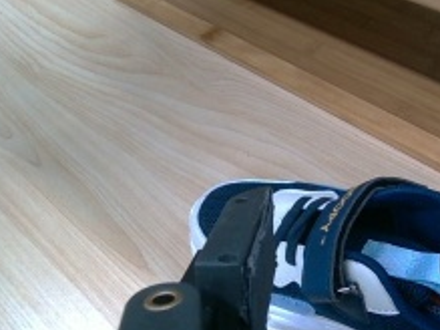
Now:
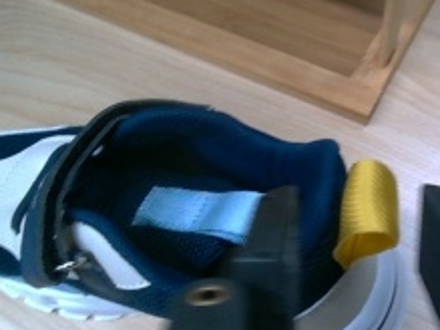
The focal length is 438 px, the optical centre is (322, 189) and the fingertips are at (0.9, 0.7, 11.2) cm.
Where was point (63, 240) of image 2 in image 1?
[341, 271]
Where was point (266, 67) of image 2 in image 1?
[434, 153]
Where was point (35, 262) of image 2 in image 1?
[326, 283]
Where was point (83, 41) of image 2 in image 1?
[283, 111]
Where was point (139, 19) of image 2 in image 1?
[332, 101]
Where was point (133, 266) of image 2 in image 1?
[391, 298]
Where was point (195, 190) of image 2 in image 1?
[403, 247]
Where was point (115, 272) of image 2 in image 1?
[372, 300]
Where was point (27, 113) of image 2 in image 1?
[238, 163]
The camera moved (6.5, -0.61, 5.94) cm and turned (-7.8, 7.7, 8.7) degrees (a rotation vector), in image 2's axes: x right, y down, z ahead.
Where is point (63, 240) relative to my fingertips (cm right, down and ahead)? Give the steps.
Match in image 1: (341, 271)
Lens distortion: small
Corrected for the turn = (341, 271) rotated by (7.8, -7.7, -8.7) degrees = (290, 211)
Parallax in x = 290 - 63 = 227 px
Pixels from centre = 290 - 322 = -32 px
Depth = (focal length * move right - pixels from centre * move ahead) / parallax = (438 * 6.5 - (-32) * 5.94) / 227 = (2847 - (-190.08)) / 227 = 3037.08 / 227 = 13.4 cm
Right of the camera = (x - centre x) * depth / focal length = (63 - 322) * 13.4 / 438 = -7.9 cm
Down from the camera = (y - centre y) * depth / focal length = (240 - 189) * 13.4 / 438 = 1.6 cm
From the fingertips = (right, down, depth) - fingertips = (-7.9, 1.6, 13.4) - (0.9, 0.7, 11.2) = (-8.8, 0.9, 2.2) cm
Between the fingers? no
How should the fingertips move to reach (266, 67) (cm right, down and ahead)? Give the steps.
Match in image 1: (434, 153)
Lens distortion: small
Corrected for the turn = (434, 153) rotated by (7.8, -7.7, -8.7) degrees = (364, 81)
Parallax in x = 364 - 266 = 98 px
Pixels from centre = 364 - 322 = 42 px
Depth = (focal length * move right - pixels from centre * move ahead) / parallax = (438 * 6.5 - 42 * 5.94) / 98 = (2847 - 249.48) / 98 = 2597.52 / 98 = 26.5 cm
Right of the camera = (x - centre x) * depth / focal length = (266 - 322) * 26.5 / 438 = -3.4 cm
Down from the camera = (y - centre y) * depth / focal length = (67 - 189) * 26.5 / 438 = -7.4 cm
From the fingertips = (right, down, depth) - fingertips = (-3.4, -7.4, 26.5) - (0.9, 0.7, 11.2) = (-4.3, -8.1, 15.3) cm
Between the fingers? no
